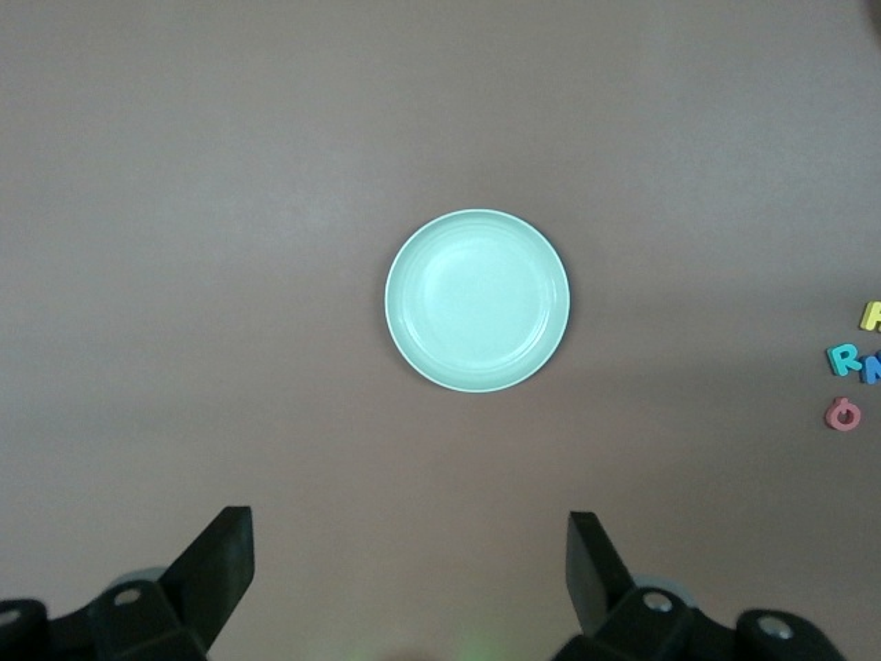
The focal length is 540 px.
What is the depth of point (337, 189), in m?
0.590
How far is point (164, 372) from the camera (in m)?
0.636
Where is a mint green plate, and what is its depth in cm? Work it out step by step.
Location: (475, 288)
Opposite edges: (386, 300), (569, 300)
Size in pixels = 569 - 386 = 183 px
Physical size ≈ 19.9 cm
Depth = focal length × physical size / size in pixels = 540 × 19.9 / 183 = 58.7 cm
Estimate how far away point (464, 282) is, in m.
0.596
